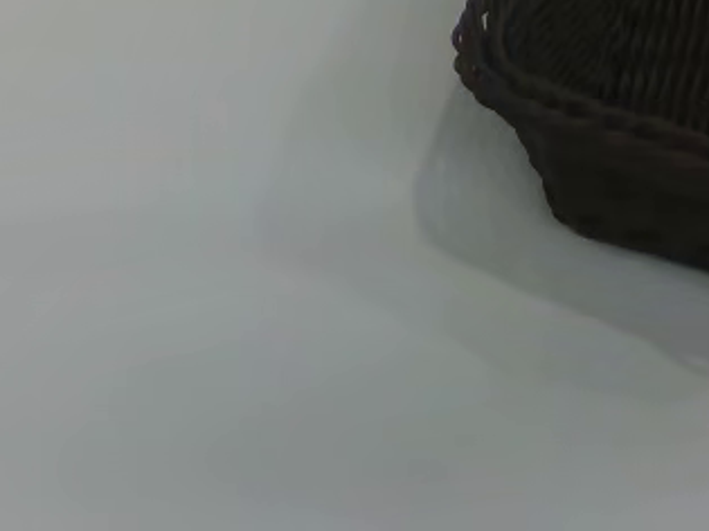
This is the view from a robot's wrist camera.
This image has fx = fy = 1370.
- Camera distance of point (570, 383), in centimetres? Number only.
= 51.9
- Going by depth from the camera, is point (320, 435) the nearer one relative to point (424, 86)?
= Yes.
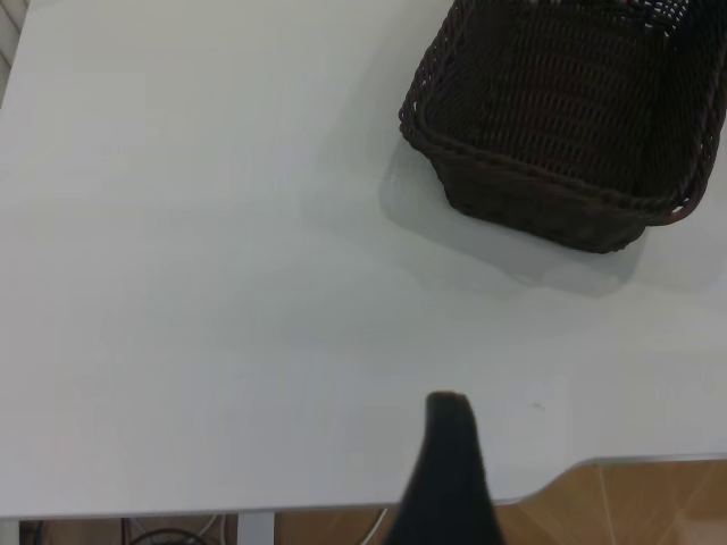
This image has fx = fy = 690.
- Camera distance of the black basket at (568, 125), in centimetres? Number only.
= 57.9
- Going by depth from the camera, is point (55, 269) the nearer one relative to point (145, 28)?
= Yes.
